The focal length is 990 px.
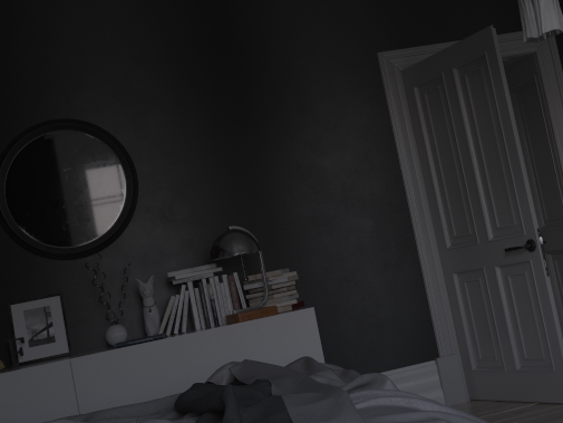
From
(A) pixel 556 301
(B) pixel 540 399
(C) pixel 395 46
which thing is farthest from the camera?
(A) pixel 556 301

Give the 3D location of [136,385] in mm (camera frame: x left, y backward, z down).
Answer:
(844, -5876, 1016)

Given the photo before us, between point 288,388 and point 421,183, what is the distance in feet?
11.5

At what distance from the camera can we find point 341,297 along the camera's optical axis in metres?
6.81

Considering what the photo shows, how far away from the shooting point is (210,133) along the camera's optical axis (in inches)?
266

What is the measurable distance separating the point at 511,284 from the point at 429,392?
104cm

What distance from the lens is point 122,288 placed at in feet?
20.7

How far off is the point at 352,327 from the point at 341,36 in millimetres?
2050

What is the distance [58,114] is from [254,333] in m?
1.98

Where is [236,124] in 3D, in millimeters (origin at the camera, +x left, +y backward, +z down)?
(304, -6799, -598)

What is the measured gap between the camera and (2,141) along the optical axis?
652 centimetres

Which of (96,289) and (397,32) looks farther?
(397,32)

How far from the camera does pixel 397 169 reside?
6.96 metres

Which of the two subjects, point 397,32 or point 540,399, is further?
point 397,32

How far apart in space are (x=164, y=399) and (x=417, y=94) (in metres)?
3.51

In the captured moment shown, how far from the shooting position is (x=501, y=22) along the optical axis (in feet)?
23.6

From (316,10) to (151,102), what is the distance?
1.34 meters

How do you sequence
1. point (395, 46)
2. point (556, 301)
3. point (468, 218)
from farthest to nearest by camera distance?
point (556, 301)
point (395, 46)
point (468, 218)

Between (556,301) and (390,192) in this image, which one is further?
(556,301)

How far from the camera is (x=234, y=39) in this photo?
6851 mm

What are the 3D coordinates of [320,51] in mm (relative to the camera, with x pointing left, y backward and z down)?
(-276, -6951, -1127)

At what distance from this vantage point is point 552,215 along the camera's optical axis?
7565 millimetres

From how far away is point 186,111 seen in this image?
675cm
